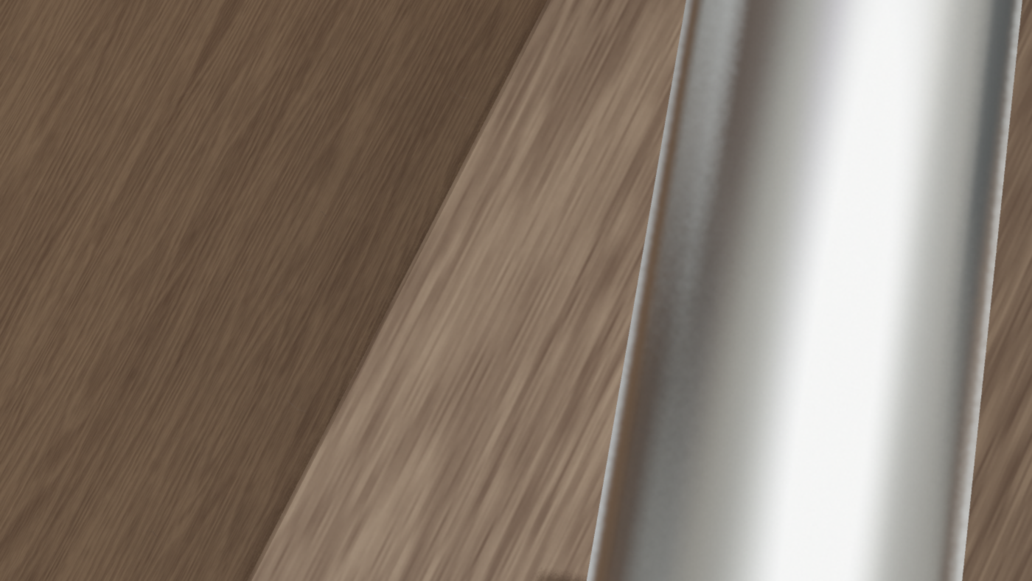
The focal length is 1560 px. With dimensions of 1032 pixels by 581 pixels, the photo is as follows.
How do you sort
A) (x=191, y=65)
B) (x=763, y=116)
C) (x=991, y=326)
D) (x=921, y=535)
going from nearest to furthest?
(x=921, y=535)
(x=763, y=116)
(x=991, y=326)
(x=191, y=65)

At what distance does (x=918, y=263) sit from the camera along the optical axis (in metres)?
0.277

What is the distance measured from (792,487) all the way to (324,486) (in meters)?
0.510

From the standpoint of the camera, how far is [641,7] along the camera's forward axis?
2.580ft

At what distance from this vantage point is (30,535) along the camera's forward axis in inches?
57.96

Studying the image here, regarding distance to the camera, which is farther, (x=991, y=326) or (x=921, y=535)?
(x=991, y=326)

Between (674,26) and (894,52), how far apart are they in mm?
507

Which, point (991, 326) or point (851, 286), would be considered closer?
point (851, 286)

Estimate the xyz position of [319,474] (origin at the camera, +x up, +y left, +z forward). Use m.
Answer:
(-0.088, 0.094, 0.751)

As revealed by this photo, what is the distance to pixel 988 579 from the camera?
2.460ft

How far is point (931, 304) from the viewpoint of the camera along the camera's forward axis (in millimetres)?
277

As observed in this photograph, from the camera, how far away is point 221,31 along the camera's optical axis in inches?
60.77

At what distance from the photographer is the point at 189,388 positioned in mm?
1494

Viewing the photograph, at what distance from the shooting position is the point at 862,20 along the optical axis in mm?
287

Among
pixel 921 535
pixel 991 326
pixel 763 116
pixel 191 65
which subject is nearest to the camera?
pixel 921 535

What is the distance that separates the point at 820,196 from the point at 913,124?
0.074 ft

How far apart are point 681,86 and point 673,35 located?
0.484 meters

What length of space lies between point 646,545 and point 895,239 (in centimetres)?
6.9

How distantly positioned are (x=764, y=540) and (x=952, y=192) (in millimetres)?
74

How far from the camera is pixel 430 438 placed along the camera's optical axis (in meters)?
0.754

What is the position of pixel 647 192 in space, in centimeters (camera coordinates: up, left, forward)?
(4.9, -6.5, 77.3)

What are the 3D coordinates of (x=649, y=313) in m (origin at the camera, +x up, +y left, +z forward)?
(-0.004, -0.025, 0.293)
